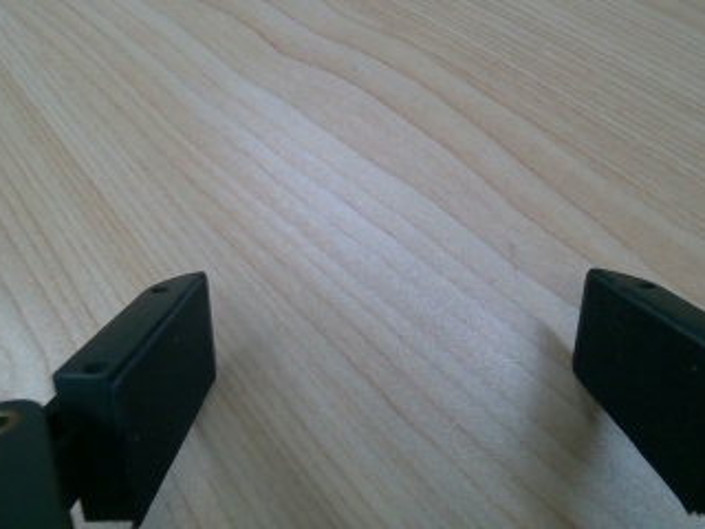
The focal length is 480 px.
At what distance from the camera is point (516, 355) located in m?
0.103

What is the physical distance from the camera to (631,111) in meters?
0.139

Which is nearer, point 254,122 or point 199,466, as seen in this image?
point 199,466

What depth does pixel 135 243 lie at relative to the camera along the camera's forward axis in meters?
0.117

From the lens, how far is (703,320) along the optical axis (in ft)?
0.215

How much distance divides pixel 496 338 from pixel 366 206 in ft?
0.149

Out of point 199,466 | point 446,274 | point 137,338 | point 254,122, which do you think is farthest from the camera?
point 254,122

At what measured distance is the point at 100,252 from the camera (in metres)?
0.116

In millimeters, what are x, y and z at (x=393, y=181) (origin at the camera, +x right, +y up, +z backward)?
(11, 22, -127)

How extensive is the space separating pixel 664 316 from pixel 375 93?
103 mm

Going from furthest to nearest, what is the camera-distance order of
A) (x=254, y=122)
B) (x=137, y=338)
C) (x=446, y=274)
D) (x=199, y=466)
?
(x=254, y=122) > (x=446, y=274) > (x=199, y=466) > (x=137, y=338)

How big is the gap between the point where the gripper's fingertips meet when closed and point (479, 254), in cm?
2.4

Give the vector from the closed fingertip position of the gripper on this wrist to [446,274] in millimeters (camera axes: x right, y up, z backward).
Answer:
(13, 4, -1)

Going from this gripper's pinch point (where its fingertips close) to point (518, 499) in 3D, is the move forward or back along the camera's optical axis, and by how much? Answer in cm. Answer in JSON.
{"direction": "back", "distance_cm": 2.3}

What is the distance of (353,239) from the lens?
0.118 meters

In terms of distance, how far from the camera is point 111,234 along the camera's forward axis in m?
0.119

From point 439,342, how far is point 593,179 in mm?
64

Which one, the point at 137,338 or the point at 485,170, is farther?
the point at 485,170

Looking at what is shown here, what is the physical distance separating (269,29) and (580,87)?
0.330 feet

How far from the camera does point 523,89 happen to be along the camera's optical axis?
0.144m

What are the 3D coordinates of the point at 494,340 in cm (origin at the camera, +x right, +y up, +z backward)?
(3.1, -1.7, -10.5)

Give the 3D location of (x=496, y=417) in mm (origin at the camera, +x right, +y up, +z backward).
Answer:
(29, -31, -97)

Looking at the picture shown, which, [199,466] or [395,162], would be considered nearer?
[199,466]

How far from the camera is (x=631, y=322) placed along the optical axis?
2.91 inches

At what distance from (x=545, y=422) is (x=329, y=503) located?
46 millimetres

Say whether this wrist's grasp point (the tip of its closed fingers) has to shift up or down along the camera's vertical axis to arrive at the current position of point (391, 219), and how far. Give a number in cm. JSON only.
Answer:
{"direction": "up", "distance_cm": 1.8}

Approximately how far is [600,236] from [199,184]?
10.3 cm
